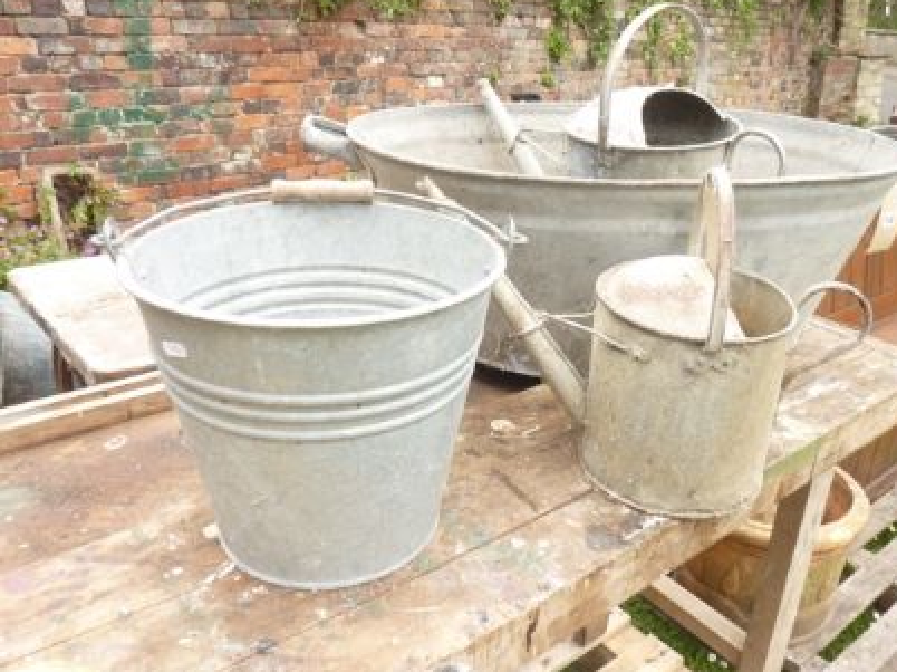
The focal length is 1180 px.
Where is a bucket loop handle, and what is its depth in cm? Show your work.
Location: (302, 195)
Edges: (105, 222), (512, 226)
Span in the image = sqrt((512 - 105)**2 + (226 - 222)**2) = 407 px
Physical span ~ 33.2 cm
Depth = focal length * physical span / span in the image = 1180 * 33.2 / 407 = 96.3 cm
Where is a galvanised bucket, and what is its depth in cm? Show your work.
Location: (315, 365)
Edges: (284, 186), (351, 583)
Span in the image = sqrt((351 - 284)**2 + (583 - 186)**2) = 403 px
Physical span ~ 30.0 cm
Depth = focal length * physical span / span in the image = 1180 * 30.0 / 403 = 87.8 cm
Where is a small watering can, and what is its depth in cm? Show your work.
Location: (677, 369)
Edges: (654, 512), (708, 173)
Span in the image = sqrt((708 - 654)**2 + (512 - 173)**2) = 343 px
Physical span ~ 28.2 cm
Depth = focal length * physical span / span in the image = 1180 * 28.2 / 343 = 97.0 cm
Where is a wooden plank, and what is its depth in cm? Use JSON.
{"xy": [782, 590], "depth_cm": 140.9}
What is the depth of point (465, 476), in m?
1.04
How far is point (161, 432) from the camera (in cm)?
109.9
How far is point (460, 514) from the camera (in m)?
0.99
